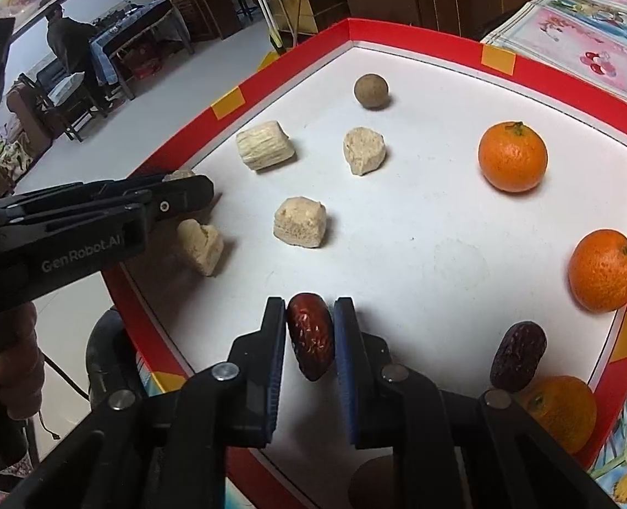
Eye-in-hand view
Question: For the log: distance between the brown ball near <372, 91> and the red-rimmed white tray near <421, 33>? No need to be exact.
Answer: approx. 8 centimeters

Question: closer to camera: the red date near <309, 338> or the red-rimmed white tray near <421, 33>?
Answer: the red date

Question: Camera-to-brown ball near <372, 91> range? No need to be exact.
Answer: approx. 19 centimeters

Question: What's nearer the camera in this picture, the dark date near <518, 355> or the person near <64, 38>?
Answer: the dark date

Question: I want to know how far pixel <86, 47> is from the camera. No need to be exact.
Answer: approx. 219 centimeters

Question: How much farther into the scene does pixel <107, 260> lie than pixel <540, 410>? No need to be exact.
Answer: approx. 2 centimeters

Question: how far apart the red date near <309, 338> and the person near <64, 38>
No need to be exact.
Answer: approx. 357 centimeters

